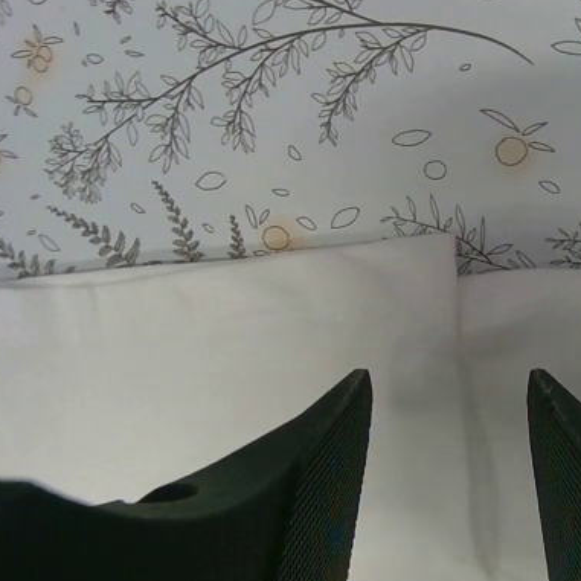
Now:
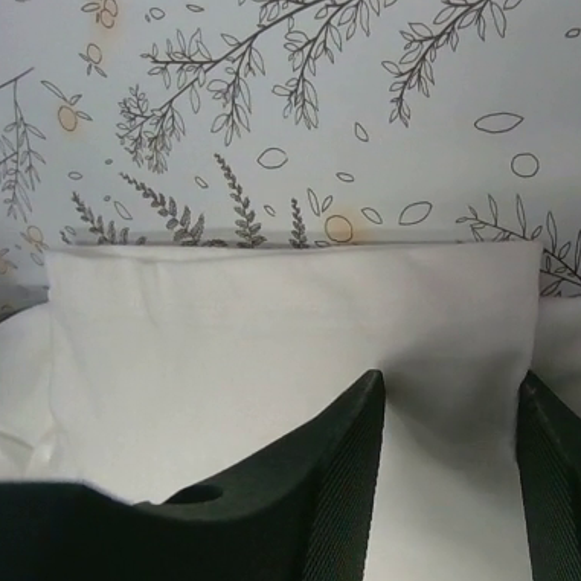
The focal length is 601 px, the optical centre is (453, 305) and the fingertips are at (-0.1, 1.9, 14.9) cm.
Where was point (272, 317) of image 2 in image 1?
[217, 321]
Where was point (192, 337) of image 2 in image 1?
[133, 353]
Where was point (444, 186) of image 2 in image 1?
[369, 193]
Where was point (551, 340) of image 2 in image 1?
[472, 310]
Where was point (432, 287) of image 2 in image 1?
[368, 278]
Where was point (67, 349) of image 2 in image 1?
out of view
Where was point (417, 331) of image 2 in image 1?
[357, 318]
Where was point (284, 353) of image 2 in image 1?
[230, 352]
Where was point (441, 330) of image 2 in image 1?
[379, 314]
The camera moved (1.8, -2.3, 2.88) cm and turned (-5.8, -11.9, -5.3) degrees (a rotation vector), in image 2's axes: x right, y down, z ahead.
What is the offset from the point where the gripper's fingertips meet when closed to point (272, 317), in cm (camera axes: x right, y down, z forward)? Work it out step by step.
Same point in image 1: (217, 321)
Lens distortion: small
Without the rotation = (217, 321) rotated by (5.8, 11.9, 5.3) degrees = (354, 246)
Parallax in x = 354 - 272 = 82 px
Pixels from centre = 354 - 453 = -99 px
Depth = (focal length * move right - pixels from centre * move ahead) / parallax = (601 * 1.8 - (-99) * 2.88) / 82 = (1081.8 - (-285.12)) / 82 = 1366.92 / 82 = 16.7 cm
Right of the camera = (x - centre x) * depth / focal length = (272 - 453) * 16.7 / 601 = -5.0 cm
Down from the camera = (y - centre y) * depth / focal length = (317 - 305) * 16.7 / 601 = 0.3 cm
Offset = (right, down, depth) - fingertips = (-5.0, 0.3, 16.7) - (-0.1, 1.9, 14.9) = (-4.9, -1.6, 1.8) cm
Between the fingers? no
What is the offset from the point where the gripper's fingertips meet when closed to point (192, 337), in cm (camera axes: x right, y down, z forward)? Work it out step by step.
Same point in image 1: (133, 353)
Lens distortion: small
Without the rotation = (133, 353) rotated by (5.8, 11.9, 5.3) degrees = (279, 269)
Parallax in x = 279 - 192 = 87 px
Pixels from centre = 279 - 453 = -174 px
Depth = (focal length * move right - pixels from centre * move ahead) / parallax = (601 * 1.8 - (-174) * 2.88) / 87 = (1081.8 - (-501.12)) / 87 = 1582.92 / 87 = 18.2 cm
Right of the camera = (x - centre x) * depth / focal length = (192 - 453) * 18.2 / 601 = -7.9 cm
Down from the camera = (y - centre y) * depth / focal length = (337 - 305) * 18.2 / 601 = 1.0 cm
Offset = (right, down, depth) - fingertips = (-7.9, 1.0, 18.2) - (-0.1, 1.9, 14.9) = (-7.8, -0.9, 3.3) cm
Between the fingers? no
